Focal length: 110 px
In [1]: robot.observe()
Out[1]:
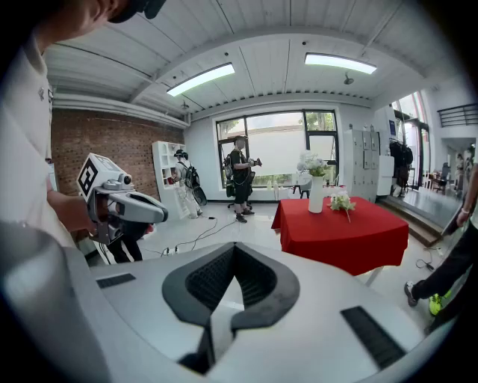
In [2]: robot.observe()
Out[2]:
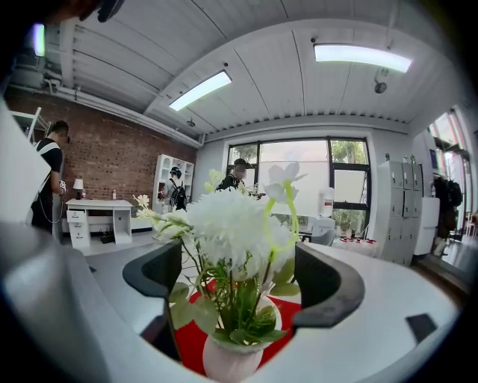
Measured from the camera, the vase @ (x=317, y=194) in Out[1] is 2.1 feet away.
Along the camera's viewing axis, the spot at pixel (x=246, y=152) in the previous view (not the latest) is 10.9 feet out.
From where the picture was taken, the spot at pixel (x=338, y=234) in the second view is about 6.3 feet away.
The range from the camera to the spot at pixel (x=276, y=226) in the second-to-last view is 3.4 feet.
